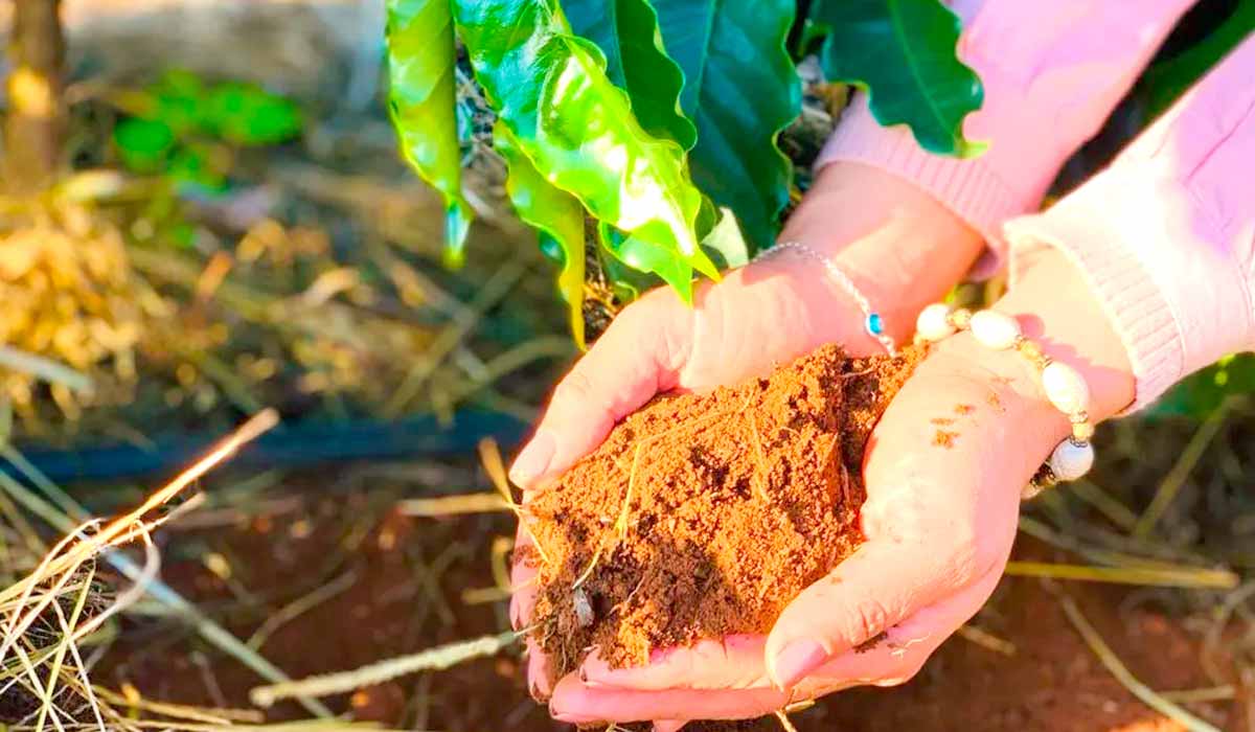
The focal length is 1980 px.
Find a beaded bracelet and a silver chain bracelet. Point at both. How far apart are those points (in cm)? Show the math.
Beaded bracelet: pixel (1050, 373), depth: about 54.6 cm
Silver chain bracelet: pixel (845, 286), depth: about 58.8 cm
Offset in the image plane: about 5.8 cm
Depth offset = 58.8 - 54.6 = 4.2 cm
Total distance = sqrt(offset in the image plane^2 + depth offset^2) = sqrt(5.8^2 + 4.2^2) = 7.2 cm
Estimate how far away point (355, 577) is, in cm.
70.9
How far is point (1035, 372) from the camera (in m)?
0.556
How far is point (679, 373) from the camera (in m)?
0.558
